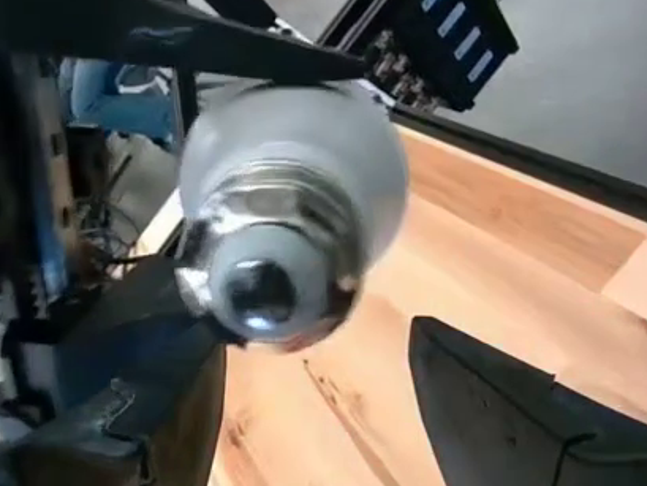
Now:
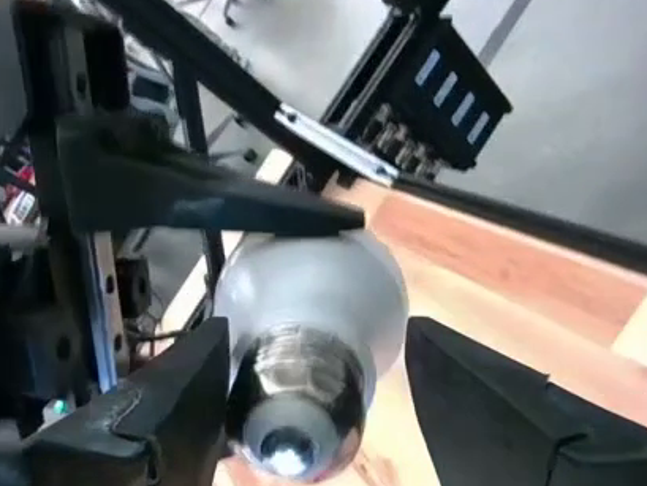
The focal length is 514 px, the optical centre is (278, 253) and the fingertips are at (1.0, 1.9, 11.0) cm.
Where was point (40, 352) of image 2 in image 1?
out of view
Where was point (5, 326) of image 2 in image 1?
out of view
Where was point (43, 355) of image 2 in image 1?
out of view
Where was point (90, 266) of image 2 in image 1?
[28, 110]
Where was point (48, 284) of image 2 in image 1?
out of view
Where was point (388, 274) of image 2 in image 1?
[386, 138]
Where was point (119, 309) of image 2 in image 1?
[68, 180]
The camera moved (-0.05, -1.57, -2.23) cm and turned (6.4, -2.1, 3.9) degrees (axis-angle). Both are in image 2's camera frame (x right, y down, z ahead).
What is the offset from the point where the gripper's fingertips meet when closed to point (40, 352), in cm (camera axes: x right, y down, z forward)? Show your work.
In image 1: out of view, so can't triangulate
Depth by eye ≈ 14.4 cm
Right of the camera = (x - centre x) × depth / focal length = (40 - 278) × 14.4 / 514 = -6.7 cm
Down from the camera = (y - centre y) × depth / focal length = (352 - 253) × 14.4 / 514 = 2.8 cm
From the fingertips = (right, down, depth) - fingertips = (-6.7, 2.8, 14.4) - (1.0, 1.9, 11.0) = (-7.7, 0.9, 3.4) cm
Would the fingertips close on that exact spot? no
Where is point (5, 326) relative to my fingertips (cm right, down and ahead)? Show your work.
In image 1: out of view, so can't triangulate
Depth by eye ≈ 14.2 cm
Right of the camera = (x - centre x) × depth / focal length = (5 - 278) × 14.2 / 514 = -7.5 cm
Down from the camera = (y - centre y) × depth / focal length = (326 - 253) × 14.2 / 514 = 2.0 cm
From the fingertips = (right, down, depth) - fingertips = (-7.5, 2.0, 14.2) - (1.0, 1.9, 11.0) = (-8.5, 0.1, 3.2) cm
Would the fingertips close on that exact spot? no
